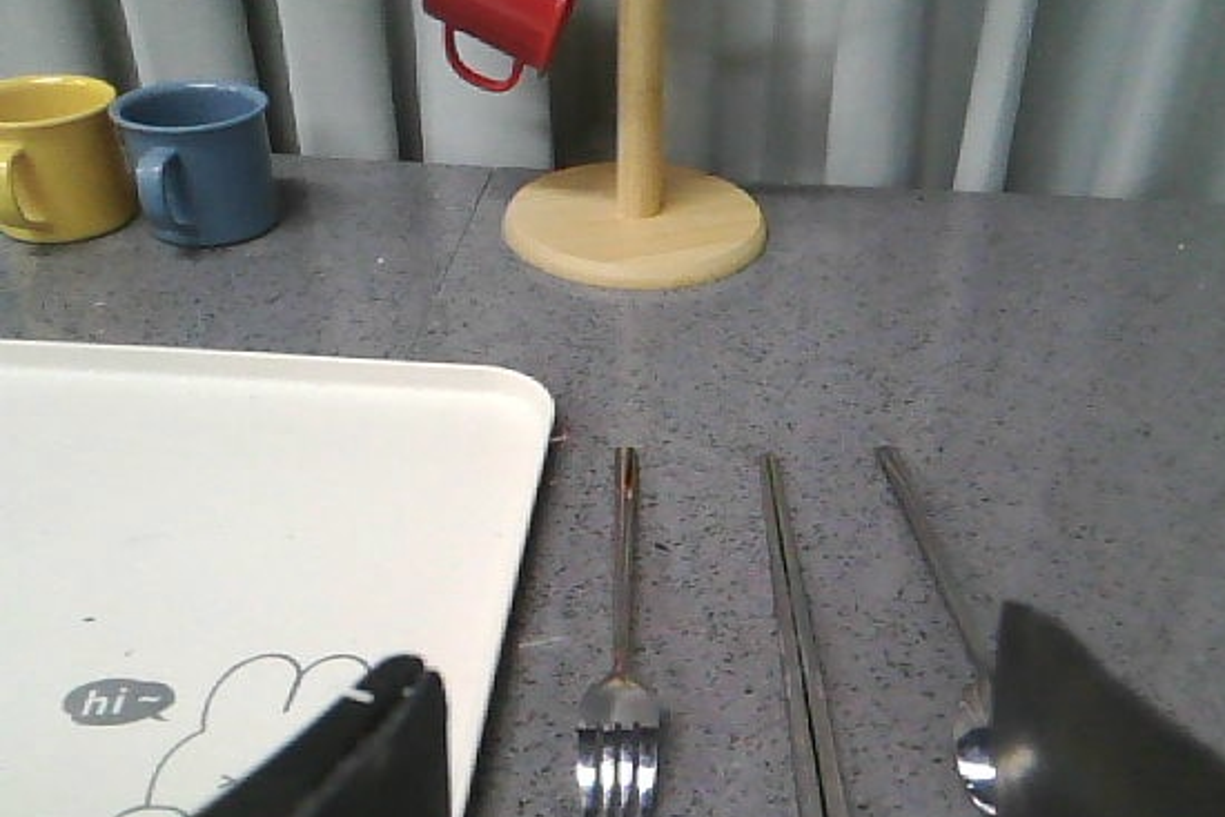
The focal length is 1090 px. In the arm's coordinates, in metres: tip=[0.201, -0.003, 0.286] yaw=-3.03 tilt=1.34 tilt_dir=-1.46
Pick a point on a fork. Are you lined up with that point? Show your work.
Fork: at (615, 773)
Going straight down, the gripper lands: below the image
Offset right in the image ≈ -0.030 m
Offset up in the image ≈ 0.132 m
Image right, in the arm's axes = (cos(yaw), sin(yaw)) = (cos(-3.03), sin(-3.03)) = (-0.994, -0.111)
Image up, in the arm's axes = (-sin(yaw), cos(yaw)) = (0.111, -0.994)
Move = offset right × image right + offset up × image up = -0.030 × (-0.994, -0.111) + 0.132 × (0.111, -0.994) = (0.044, -0.128) m
New position = tip + move = (0.201, -0.003) + (0.044, -0.128) = (0.245, -0.131) m
Distance to move = √(0.044² + (-0.128)²) = 0.135 m
Lined up (within 0.02 m)? 0.135 ≥ 0.02, so no
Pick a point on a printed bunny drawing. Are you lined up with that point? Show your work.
Printed bunny drawing: at (263, 697)
Going straight down, the gripper lands: below the image
Offset right in the image ≈ -0.140 m
Offset up in the image ≈ 0.156 m
Image right, in the arm's axes = (cos(yaw), sin(yaw)) = (cos(-3.03), sin(-3.03)) = (-0.994, -0.111)
Image up, in the arm's axes = (-sin(yaw), cos(yaw)) = (0.111, -0.994)
Move = offset right × image right + offset up × image up = -0.140 × (-0.994, -0.111) + 0.156 × (0.111, -0.994) = (0.156, -0.140) m
New position = tip + move = (0.201, -0.003) + (0.156, -0.140) = (0.357, -0.143) m
Distance to move = √(0.156² + (-0.140)²) = 0.210 m
Lined up (within 0.02 m)? 0.210 ≥ 0.02, so no
